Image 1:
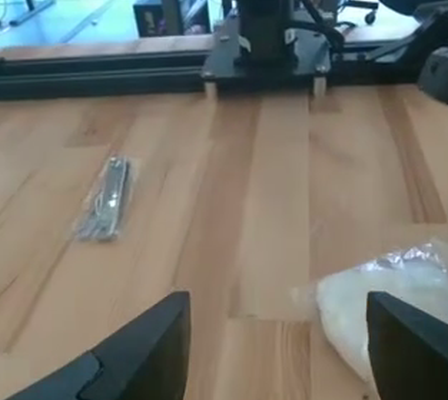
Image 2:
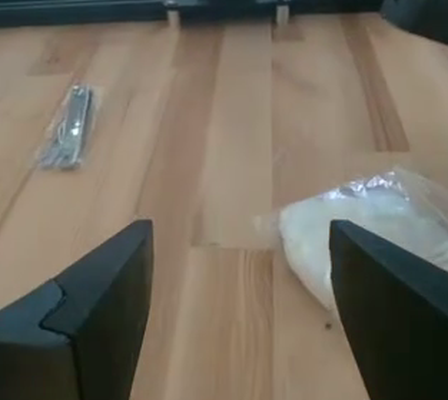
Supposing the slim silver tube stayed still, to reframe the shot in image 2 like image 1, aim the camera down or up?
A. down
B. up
B
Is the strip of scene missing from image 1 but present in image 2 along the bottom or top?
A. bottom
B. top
A
